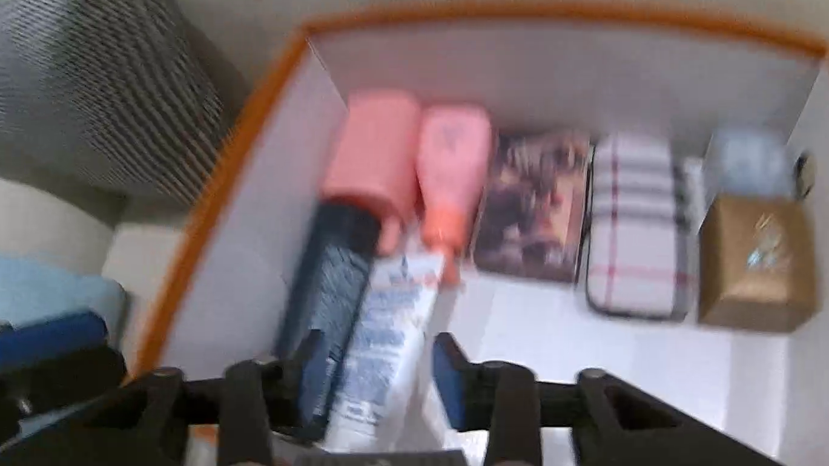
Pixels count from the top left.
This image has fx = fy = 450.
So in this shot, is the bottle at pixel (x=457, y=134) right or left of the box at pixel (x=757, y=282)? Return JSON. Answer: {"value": "left"}
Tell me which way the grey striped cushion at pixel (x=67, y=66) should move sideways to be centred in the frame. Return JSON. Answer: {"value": "right"}
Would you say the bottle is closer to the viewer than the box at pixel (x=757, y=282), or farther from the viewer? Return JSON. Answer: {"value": "farther"}
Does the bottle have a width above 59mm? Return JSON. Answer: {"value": false}
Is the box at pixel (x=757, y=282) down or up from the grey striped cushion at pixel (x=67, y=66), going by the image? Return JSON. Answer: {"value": "down"}
